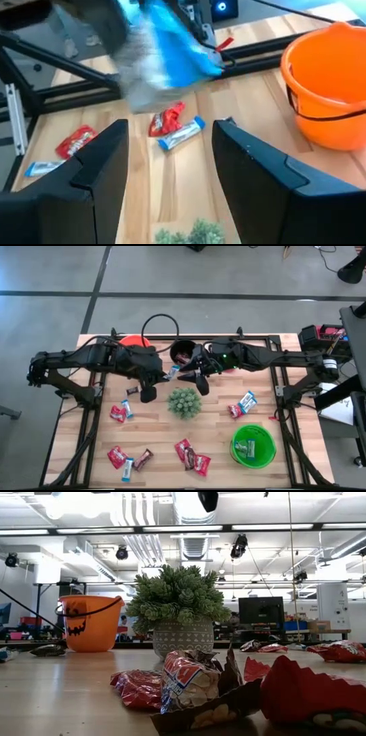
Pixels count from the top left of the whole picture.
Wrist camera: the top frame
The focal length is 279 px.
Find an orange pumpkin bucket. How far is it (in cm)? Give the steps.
Position in the image: (346, 85)
Edges: (353, 26), (353, 150)
Apparent size = 150 - 26 = 124 px
Actual size: about 18.1 cm
Distance from the camera = focal length * actual size / apparent size = 279 * 18.1 / 124 = 40.7 cm
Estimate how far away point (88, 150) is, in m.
0.08
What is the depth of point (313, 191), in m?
0.06
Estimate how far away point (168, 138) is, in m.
0.50
